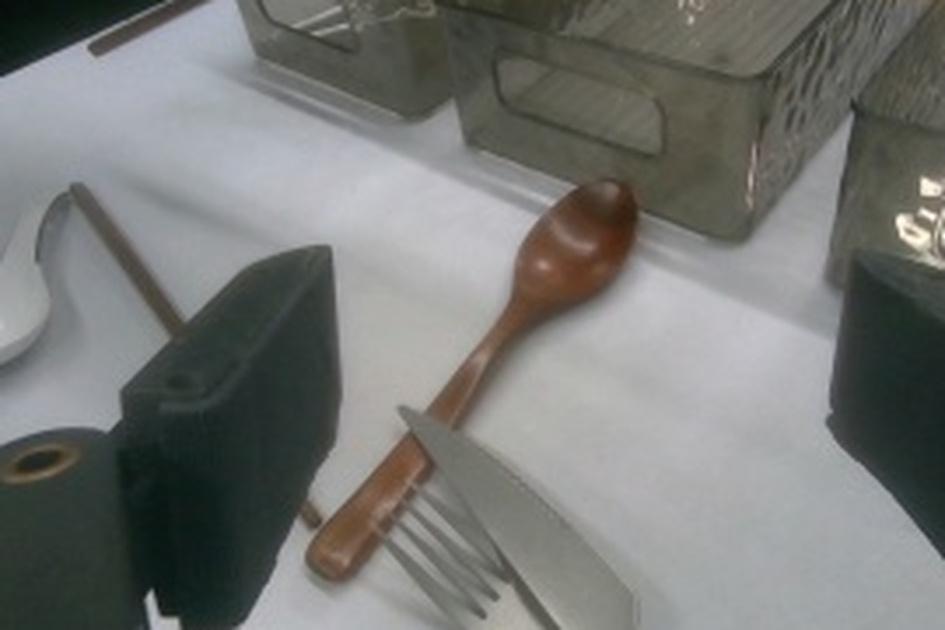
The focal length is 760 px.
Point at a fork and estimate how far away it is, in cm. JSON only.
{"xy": [470, 586], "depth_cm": 21.3}
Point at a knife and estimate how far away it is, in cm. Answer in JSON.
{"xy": [586, 600], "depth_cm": 20.1}
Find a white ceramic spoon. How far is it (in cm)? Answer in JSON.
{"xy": [1, 327], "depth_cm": 31.5}
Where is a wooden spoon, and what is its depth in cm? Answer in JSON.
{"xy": [575, 246], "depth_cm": 29.0}
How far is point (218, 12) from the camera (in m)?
0.530
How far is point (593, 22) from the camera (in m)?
0.437
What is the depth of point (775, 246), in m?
0.302
